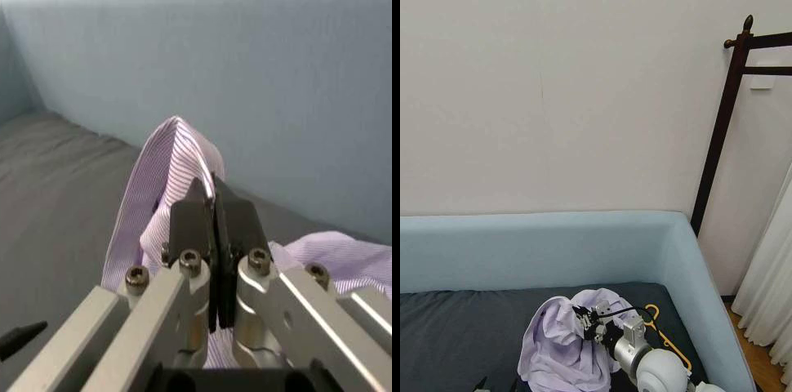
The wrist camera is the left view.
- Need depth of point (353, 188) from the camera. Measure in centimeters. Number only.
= 55.3
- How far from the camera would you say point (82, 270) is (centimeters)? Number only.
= 53.5
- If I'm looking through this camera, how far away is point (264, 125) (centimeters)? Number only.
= 61.0
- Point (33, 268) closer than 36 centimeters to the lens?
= No
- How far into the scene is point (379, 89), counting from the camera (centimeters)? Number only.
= 46.1
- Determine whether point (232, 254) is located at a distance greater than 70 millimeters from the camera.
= Yes
